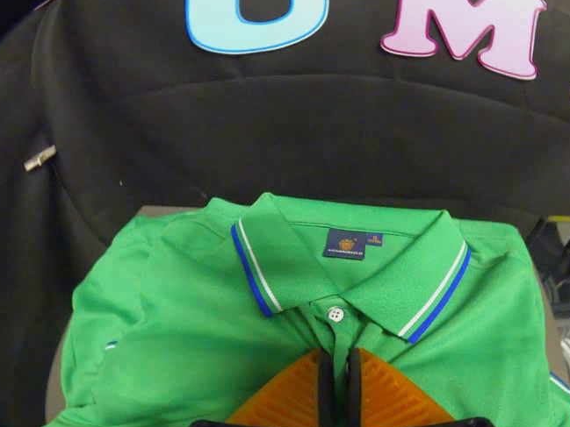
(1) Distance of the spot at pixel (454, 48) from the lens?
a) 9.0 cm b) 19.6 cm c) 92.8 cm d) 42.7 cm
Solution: d
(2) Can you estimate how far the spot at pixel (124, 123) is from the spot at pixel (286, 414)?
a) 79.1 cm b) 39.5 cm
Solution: a
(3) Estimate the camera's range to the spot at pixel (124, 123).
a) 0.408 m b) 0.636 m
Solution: b
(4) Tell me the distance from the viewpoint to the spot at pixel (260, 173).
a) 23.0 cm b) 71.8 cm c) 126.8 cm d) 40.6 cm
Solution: b
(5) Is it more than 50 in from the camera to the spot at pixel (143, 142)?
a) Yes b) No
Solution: b
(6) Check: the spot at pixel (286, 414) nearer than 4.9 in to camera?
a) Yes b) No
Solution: a
